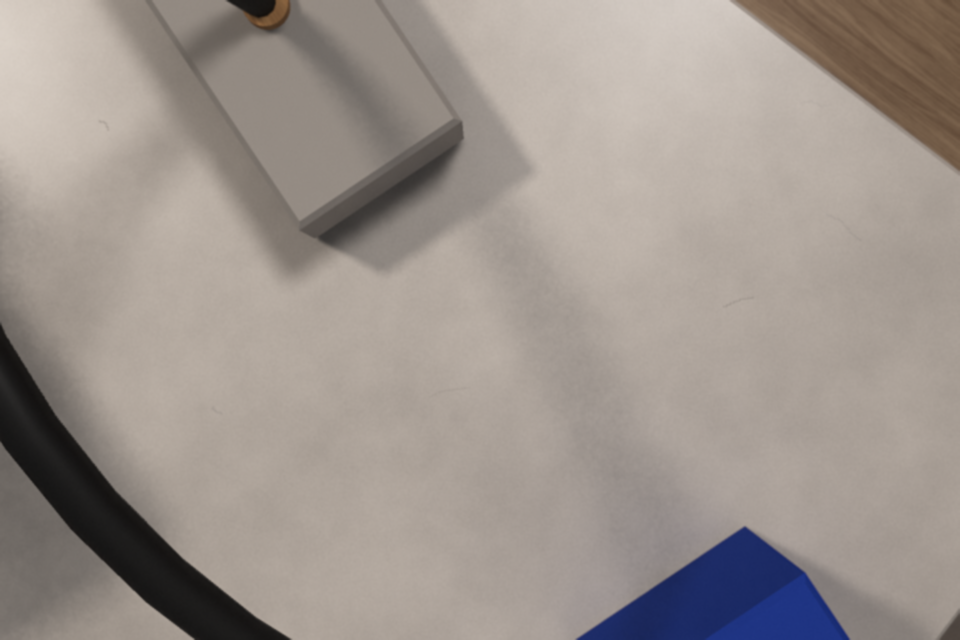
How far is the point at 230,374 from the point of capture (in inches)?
16.05

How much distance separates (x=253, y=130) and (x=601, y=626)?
0.202 metres

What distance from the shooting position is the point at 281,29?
368 mm

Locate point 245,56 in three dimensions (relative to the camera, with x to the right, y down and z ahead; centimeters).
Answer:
(-7.4, -8.3, 36.8)

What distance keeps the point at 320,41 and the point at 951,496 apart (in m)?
0.264

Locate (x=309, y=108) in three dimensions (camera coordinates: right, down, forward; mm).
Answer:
(-54, -67, 368)

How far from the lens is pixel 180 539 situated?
0.407m

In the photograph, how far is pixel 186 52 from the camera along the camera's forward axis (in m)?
0.368

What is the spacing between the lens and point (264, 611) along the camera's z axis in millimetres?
407

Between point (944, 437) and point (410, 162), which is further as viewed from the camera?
point (944, 437)

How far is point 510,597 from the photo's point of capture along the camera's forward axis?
1.337 ft

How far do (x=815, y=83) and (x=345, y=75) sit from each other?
16.4 cm

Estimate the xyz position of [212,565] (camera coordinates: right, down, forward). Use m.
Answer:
(-0.093, 0.086, 0.407)

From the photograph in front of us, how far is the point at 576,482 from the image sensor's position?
16.04 inches

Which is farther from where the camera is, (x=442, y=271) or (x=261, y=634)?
(x=442, y=271)

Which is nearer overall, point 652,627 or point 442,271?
point 652,627

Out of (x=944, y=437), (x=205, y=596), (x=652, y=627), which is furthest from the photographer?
(x=944, y=437)

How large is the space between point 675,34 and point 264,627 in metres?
0.268

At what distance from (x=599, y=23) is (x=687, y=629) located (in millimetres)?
205

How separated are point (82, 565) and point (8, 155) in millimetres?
145

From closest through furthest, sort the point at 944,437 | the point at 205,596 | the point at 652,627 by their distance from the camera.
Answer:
1. the point at 205,596
2. the point at 652,627
3. the point at 944,437

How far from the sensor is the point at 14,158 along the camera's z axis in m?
0.408

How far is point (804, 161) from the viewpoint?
0.408 meters
